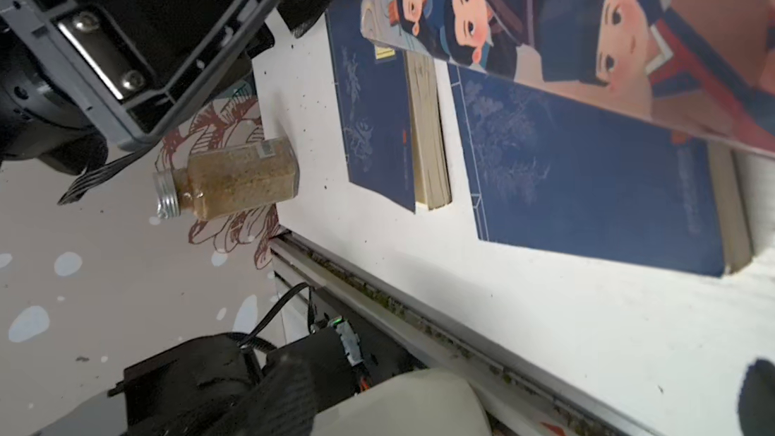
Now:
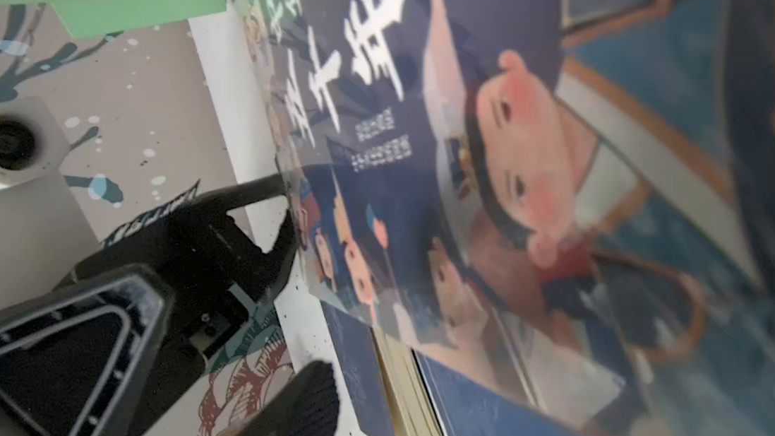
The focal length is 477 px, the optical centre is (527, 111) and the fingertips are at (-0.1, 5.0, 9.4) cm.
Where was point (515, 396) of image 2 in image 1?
[675, 124]
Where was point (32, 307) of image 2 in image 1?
out of view
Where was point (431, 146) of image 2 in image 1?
out of view
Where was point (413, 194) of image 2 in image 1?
out of view
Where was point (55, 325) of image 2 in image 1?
out of view
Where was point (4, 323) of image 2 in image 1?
out of view
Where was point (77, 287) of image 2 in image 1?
out of view
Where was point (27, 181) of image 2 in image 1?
out of view
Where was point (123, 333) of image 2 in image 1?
out of view
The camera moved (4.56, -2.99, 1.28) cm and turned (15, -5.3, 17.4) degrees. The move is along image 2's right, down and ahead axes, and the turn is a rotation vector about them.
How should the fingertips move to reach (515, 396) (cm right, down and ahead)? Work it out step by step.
In image 1: (675, 124)
Lens distortion: small
With the camera's turn undone = (675, 124) rotated by (-15, 5.3, -17.4) degrees = (746, 198)
Disparity in x = 746 - 515 = 231 px
Pixels from centre = 746 - 527 = 219 px
Depth = (focal length * move right - pixels from centre * move ahead) / disparity = (477 * 4.56 - 219 * 1.28) / 231 = (2175.12 - 280.32) / 231 = 1894.8 / 231 = 8.2 cm
Right of the camera ~ -0.2 cm
Down from the camera ~ 4.6 cm
Offset = (right, down, depth) - fingertips = (-0.2, 4.6, 8.2) - (-0.1, 5.0, 9.4) = (-0.1, -0.4, -1.2) cm
Is that point where the fingertips would close? yes
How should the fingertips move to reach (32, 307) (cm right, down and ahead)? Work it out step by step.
In image 1: out of view, so can't triangulate
Estimated depth ~ 15.0 cm
Right of the camera ~ -15.6 cm
Down from the camera ~ 5.8 cm
Offset = (right, down, depth) - fingertips = (-15.6, 5.8, 15.0) - (-0.1, 5.0, 9.4) = (-15.5, 0.8, 5.6) cm
Is that point where the fingertips would close? no
